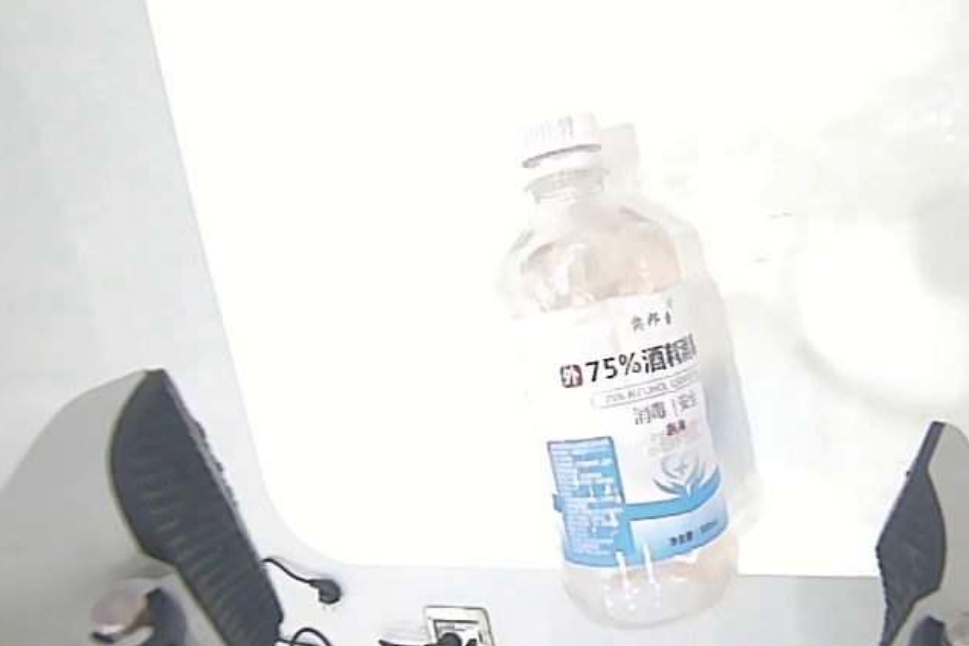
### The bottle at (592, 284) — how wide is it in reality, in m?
I'd say 0.059 meters.

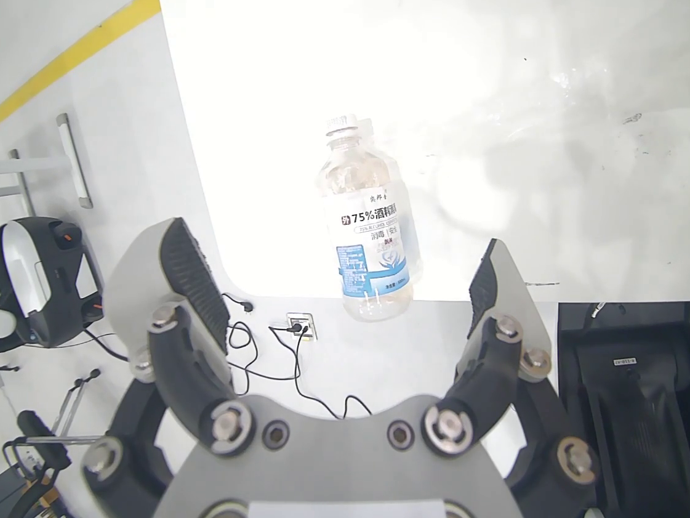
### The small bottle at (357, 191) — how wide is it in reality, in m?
I'd say 0.061 meters.

